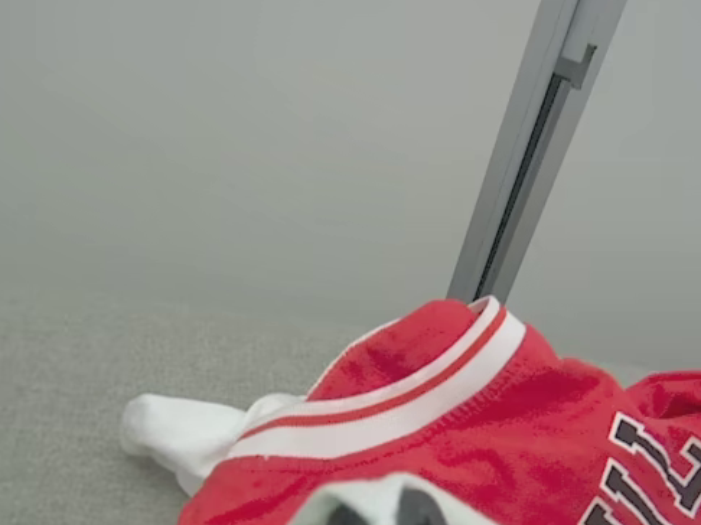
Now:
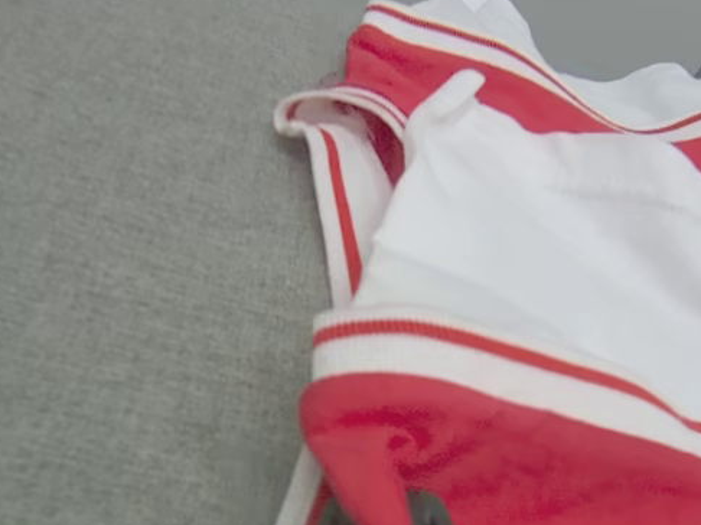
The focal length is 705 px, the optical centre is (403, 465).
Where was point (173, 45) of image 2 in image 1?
out of view
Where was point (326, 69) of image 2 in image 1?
[83, 358]
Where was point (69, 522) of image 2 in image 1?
out of view
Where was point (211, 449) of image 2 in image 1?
out of view
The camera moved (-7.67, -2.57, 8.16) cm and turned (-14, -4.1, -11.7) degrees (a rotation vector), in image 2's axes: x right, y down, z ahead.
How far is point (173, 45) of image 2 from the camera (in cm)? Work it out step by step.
Same point in image 1: out of view, so can't triangulate
Depth ≈ 19.6 cm
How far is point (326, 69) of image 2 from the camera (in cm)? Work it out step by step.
Same point in image 1: (83, 358)
Lens distortion: small
With the camera's turn undone = (83, 358) rotated by (14, 4.1, 11.7) degrees = (166, 115)
Disparity in x = 166 - 326 = -160 px
Pixels from centre = 166 - 403 = -237 px
Depth = (focal length * move right - pixels from centre * move ahead) / disparity = (705 * (-7.67) - (-237) * 8.16) / (-160) = (-5407.35 - (-1933.92)) / (-160) = -3473.43 / (-160) = 21.7 cm
